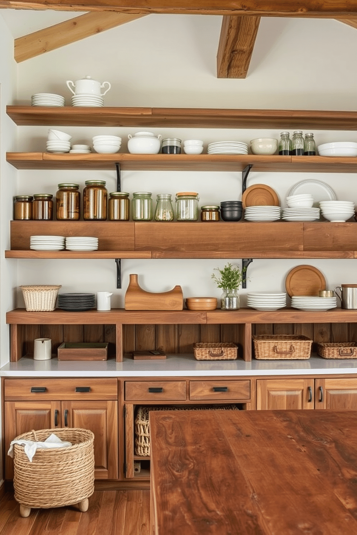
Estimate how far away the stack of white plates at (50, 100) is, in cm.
355.7
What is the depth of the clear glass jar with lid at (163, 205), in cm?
371.3
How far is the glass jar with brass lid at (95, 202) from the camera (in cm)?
367.2
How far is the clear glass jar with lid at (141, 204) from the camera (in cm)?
369.5
